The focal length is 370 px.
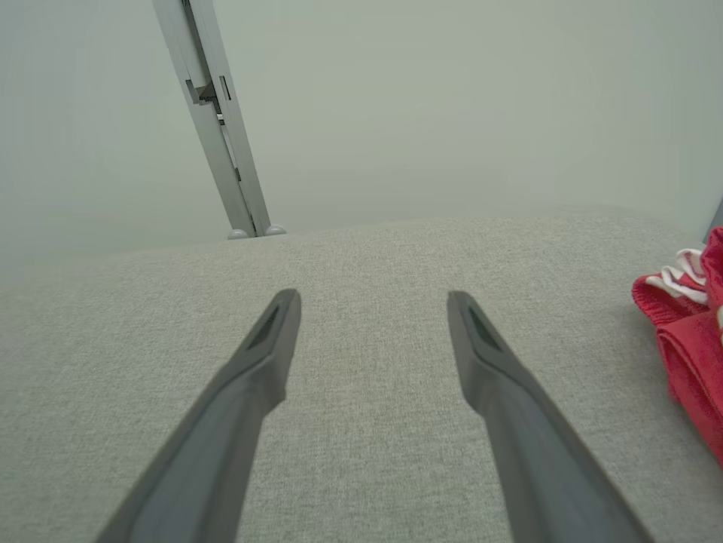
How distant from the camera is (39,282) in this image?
38.7cm

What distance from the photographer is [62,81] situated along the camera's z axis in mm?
553

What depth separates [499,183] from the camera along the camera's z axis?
68.8cm

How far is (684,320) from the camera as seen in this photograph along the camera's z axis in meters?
0.187

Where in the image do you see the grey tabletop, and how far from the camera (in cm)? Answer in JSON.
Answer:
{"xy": [68, 340], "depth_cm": 29.2}

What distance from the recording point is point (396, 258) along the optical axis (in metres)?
0.341

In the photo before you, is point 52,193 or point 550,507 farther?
point 52,193

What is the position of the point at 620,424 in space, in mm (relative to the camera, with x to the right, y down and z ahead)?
(136, 81, 193)

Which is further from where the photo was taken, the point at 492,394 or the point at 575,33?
the point at 575,33

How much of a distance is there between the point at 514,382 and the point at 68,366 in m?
0.314

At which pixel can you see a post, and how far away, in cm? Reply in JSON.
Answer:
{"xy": [218, 113], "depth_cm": 60.7}

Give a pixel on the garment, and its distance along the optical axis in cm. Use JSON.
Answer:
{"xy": [715, 369], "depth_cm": 16.5}

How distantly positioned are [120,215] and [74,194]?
8.2 cm

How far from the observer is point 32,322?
321mm

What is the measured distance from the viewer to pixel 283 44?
549 mm

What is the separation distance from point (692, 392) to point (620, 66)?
2.059 ft

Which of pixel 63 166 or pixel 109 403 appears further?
pixel 63 166

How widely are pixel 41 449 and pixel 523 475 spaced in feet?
0.889

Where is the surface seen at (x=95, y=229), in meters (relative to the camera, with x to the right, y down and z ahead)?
(-0.507, -0.080, 0.694)

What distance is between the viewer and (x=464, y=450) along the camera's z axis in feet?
0.618
